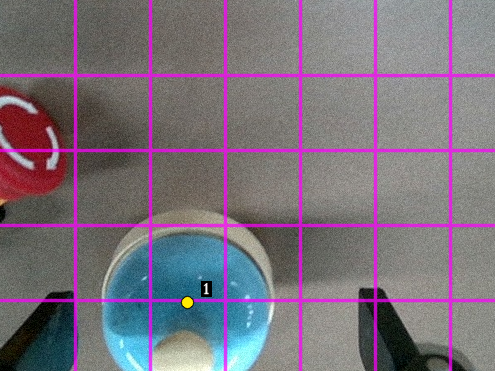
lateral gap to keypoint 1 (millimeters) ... 8 left
